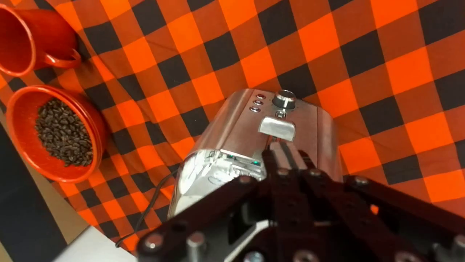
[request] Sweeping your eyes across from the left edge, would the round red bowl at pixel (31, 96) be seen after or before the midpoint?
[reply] before
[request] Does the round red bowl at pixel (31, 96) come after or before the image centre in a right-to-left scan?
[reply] after
